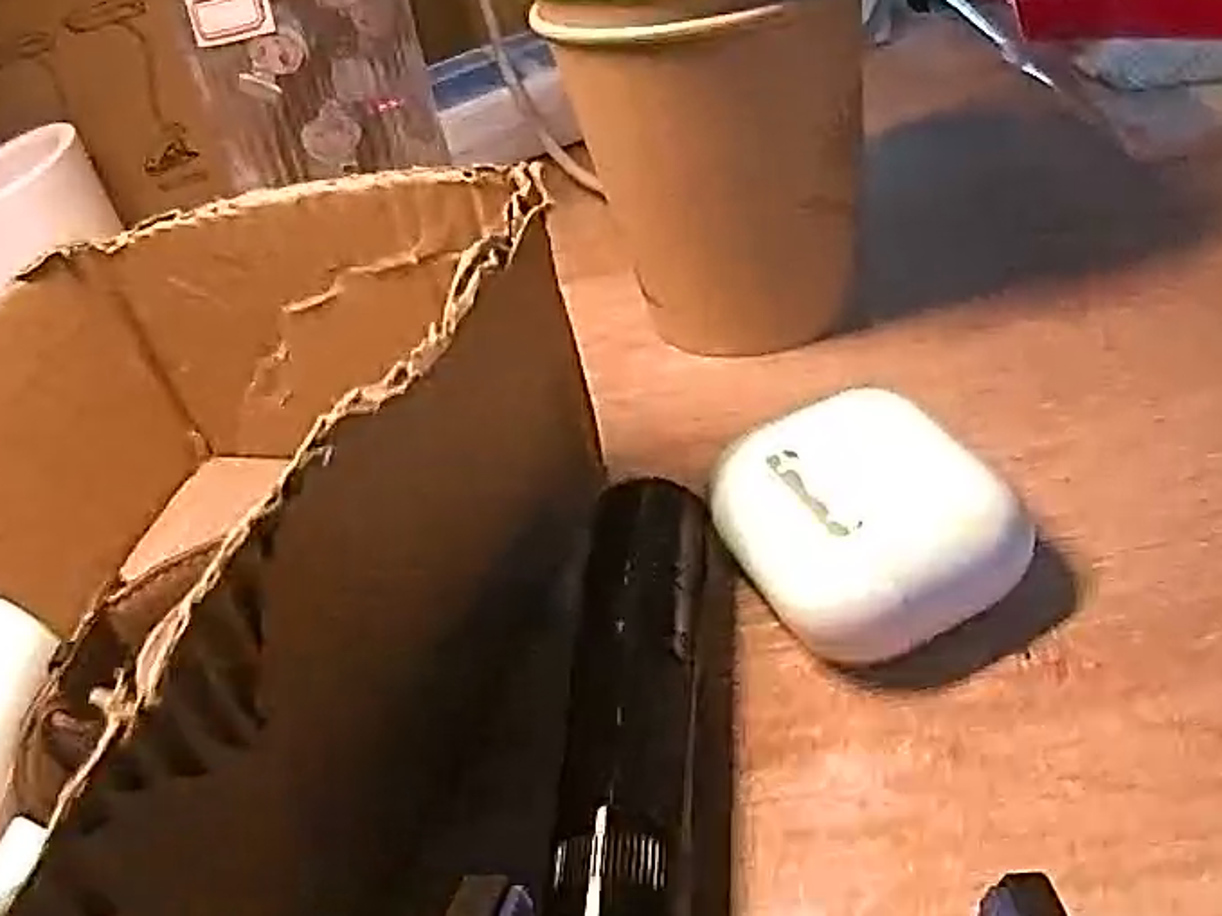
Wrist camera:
With the gripper fingers opening to 4 inches, is the white rounded plastic earbud case at pixel (873, 520) narrow enough to fit between them?
A: Yes B: No
Answer: A: Yes
Relative position in the image: is the white rounded plastic earbud case at pixel (873, 520) right or left of the black cylindrical flashlight?
A: right B: left
Answer: A: right
Judging by the image, which way, down or up, should the black cylindrical flashlight go to reach the white rounded plastic earbud case at pixel (873, 520)?
A: down B: up
Answer: B: up
